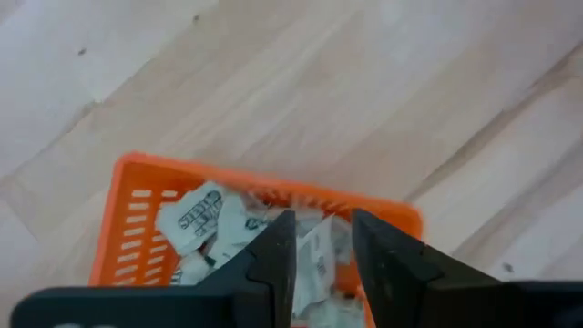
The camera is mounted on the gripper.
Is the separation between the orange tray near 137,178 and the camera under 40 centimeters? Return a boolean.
True

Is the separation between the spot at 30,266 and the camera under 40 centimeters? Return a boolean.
True

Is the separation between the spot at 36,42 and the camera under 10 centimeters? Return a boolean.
False

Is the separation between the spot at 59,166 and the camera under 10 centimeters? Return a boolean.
False

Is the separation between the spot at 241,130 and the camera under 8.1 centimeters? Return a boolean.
False

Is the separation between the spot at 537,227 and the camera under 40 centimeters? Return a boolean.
True

